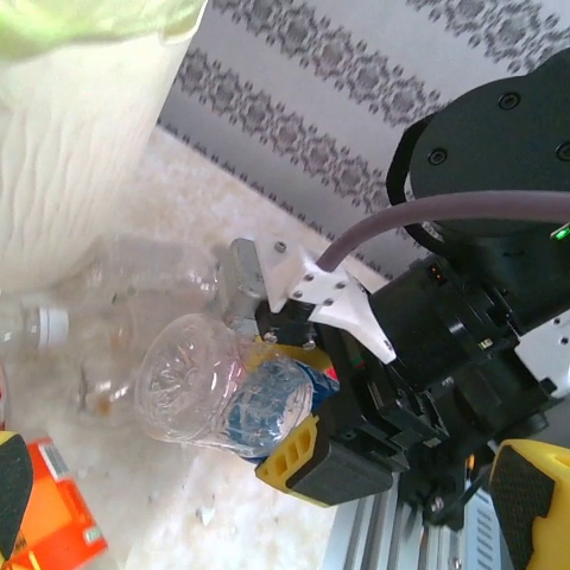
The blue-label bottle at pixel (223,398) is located 5.9 inches from the end effector's fingertips.
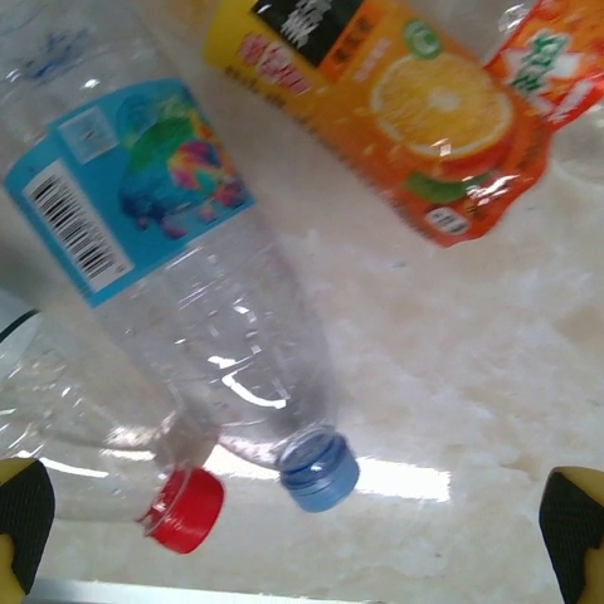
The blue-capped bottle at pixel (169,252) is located 3.2 inches from the end effector's fingertips.
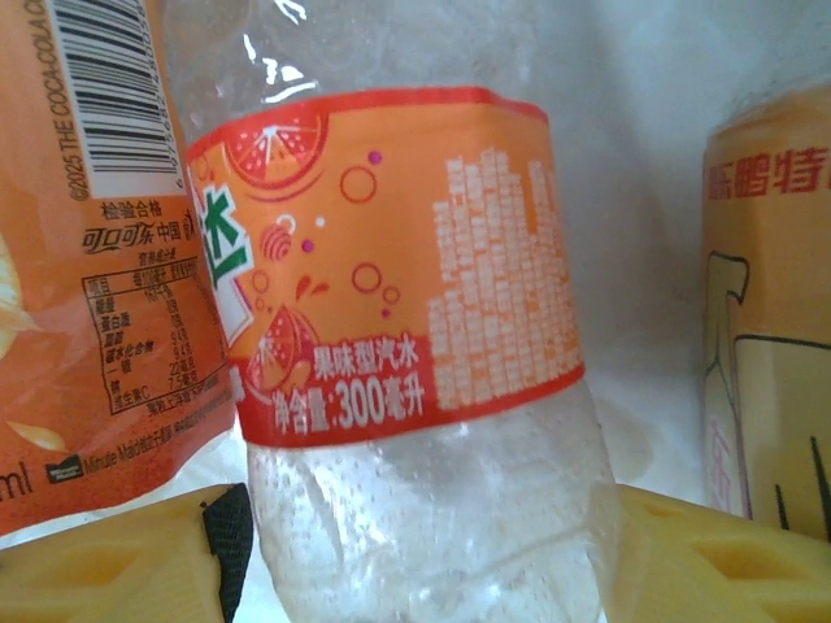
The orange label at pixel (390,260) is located 2.1 inches from the end effector's fingertips.
